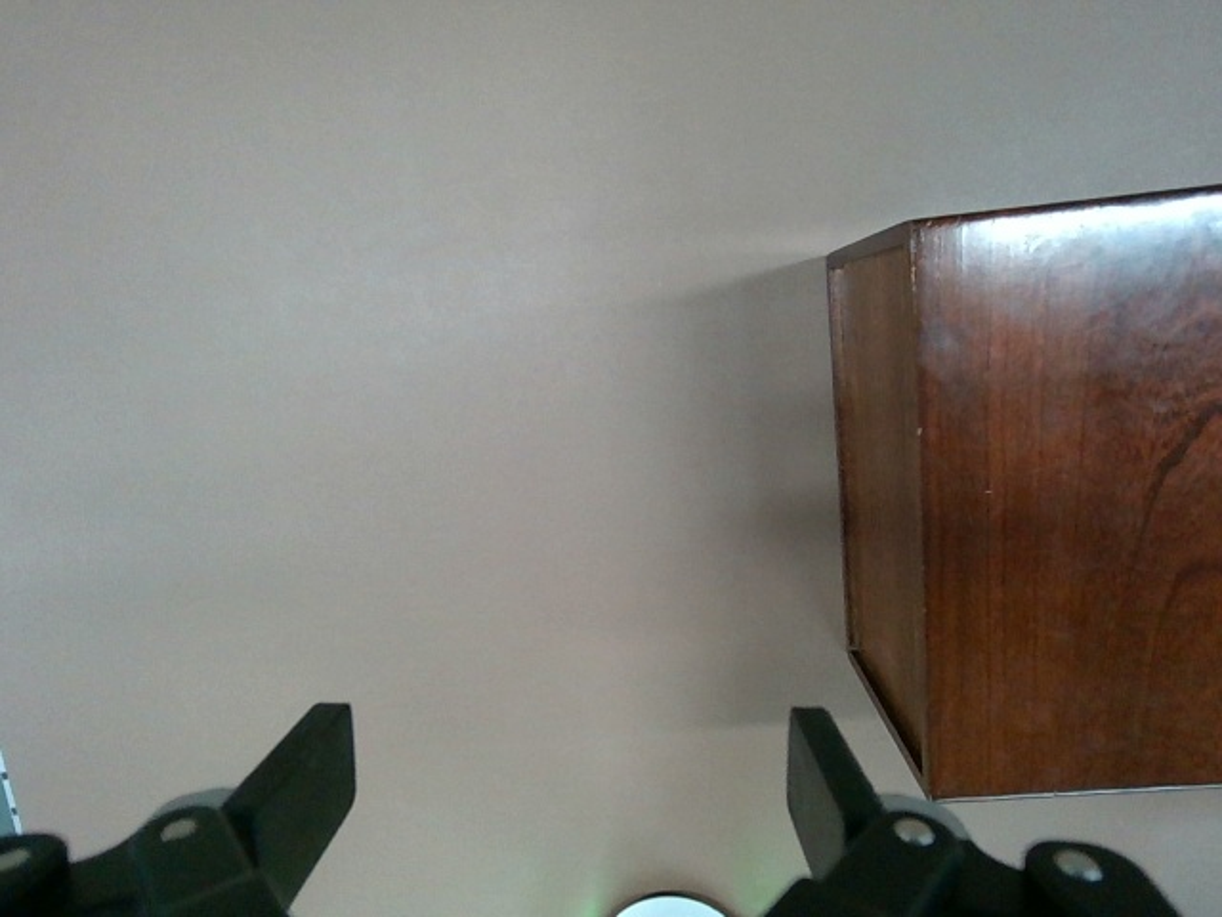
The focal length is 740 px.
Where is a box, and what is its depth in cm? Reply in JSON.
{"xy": [1041, 497], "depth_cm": 41.1}
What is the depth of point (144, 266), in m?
0.635
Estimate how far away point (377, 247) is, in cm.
61.9
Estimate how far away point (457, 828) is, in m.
0.716
